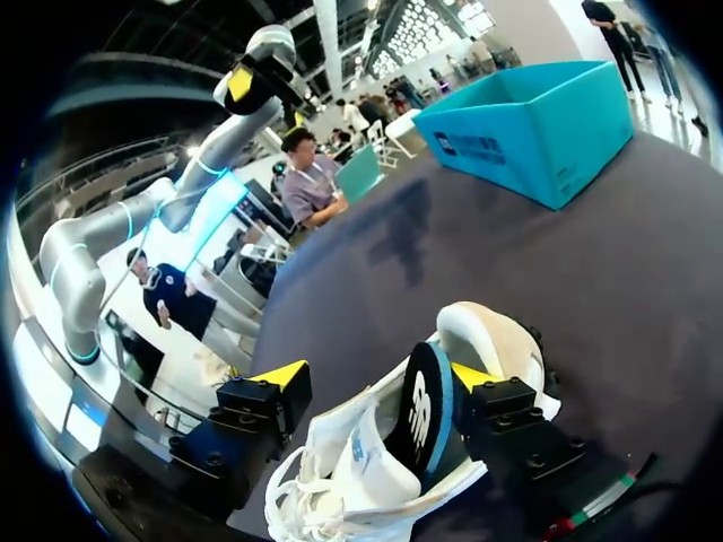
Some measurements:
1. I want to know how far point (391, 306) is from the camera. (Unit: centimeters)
31.7 centimeters
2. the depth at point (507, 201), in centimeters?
29.5 centimeters
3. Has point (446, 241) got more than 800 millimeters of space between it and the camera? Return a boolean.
False
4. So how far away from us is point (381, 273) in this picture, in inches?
15.2 inches
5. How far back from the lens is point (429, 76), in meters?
4.716 meters
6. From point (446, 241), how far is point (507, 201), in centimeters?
11.1 centimeters
